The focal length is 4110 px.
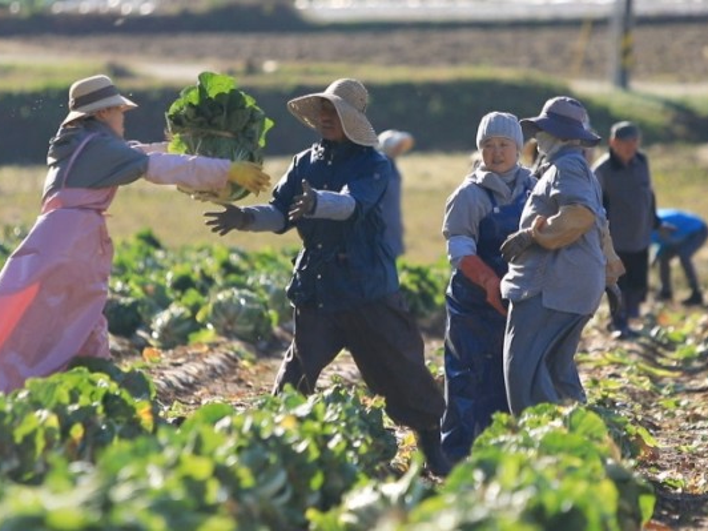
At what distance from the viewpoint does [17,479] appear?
43.1 ft

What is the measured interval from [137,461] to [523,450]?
8.88ft

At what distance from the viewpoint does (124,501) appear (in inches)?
413

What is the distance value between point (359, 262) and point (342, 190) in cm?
52

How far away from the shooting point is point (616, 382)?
2501 centimetres

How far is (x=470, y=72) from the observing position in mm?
76666

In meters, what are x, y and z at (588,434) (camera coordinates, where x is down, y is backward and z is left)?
(0.62, -15.01, -0.86)

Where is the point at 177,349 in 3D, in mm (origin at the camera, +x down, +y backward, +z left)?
(558, -27345, 1173)

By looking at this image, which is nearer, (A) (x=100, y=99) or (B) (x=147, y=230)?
(A) (x=100, y=99)

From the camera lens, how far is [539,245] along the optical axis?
17335mm

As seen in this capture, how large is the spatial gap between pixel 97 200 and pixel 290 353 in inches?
80.8

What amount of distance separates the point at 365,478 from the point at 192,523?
371 cm

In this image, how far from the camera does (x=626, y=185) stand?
30524 millimetres

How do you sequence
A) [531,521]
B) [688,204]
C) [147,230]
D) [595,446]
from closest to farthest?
[531,521], [595,446], [147,230], [688,204]

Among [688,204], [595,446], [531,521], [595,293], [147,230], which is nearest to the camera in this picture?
[531,521]

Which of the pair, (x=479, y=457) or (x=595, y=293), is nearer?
(x=479, y=457)

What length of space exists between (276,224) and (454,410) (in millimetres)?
1936

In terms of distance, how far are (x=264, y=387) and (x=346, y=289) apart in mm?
7053

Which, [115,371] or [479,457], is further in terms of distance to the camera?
[115,371]

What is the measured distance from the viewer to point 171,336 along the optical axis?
92.4ft

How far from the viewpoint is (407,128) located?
71.7 metres

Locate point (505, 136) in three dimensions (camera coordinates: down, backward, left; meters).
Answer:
(-0.57, -18.27, -0.67)

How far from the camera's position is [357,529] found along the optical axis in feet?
40.0
